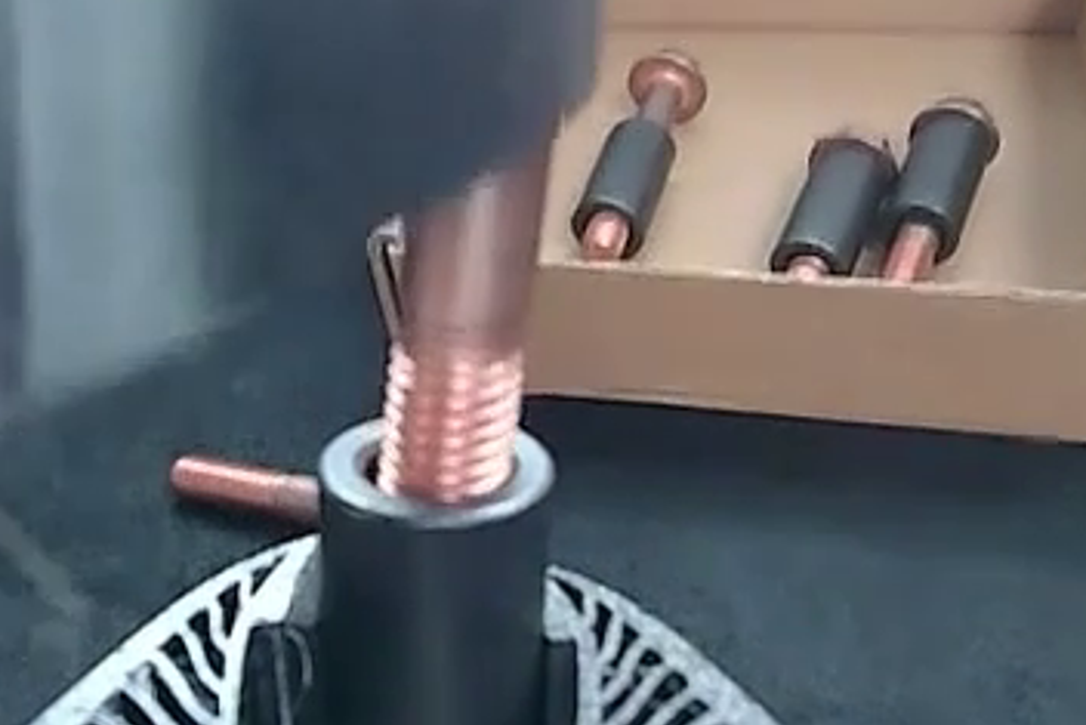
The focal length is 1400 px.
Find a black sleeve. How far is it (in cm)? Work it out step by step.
Location: (439, 646)
Edge pixels: (311, 651), (545, 662)
Apparent span = √((545 - 311)² + (662 - 651)²) = 234 px
True span ≈ 2.0 cm
Depth = focal length × true span / apparent span = 1400 × 2.0 / 234 = 12.0 cm
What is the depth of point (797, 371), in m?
0.279
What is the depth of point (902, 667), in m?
0.250
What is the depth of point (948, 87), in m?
0.366
